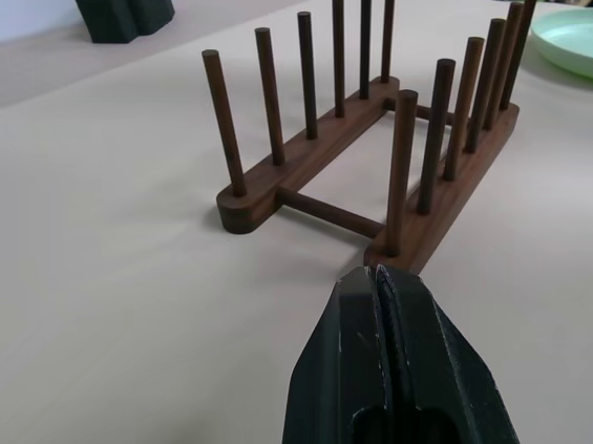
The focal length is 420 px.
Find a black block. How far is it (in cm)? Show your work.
Pixel: (106, 12)
Edges: (85, 22), (129, 7)
Size in the image = √((129 - 85)² + (22 - 7)²) = 46 px
Physical size ≈ 5.3 cm
Distance from the camera = focal length × physical size / size in the image = 420 × 5.3 / 46 = 48.4 cm
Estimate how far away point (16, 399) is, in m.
0.162
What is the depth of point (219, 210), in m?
0.236
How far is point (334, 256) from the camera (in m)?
0.223
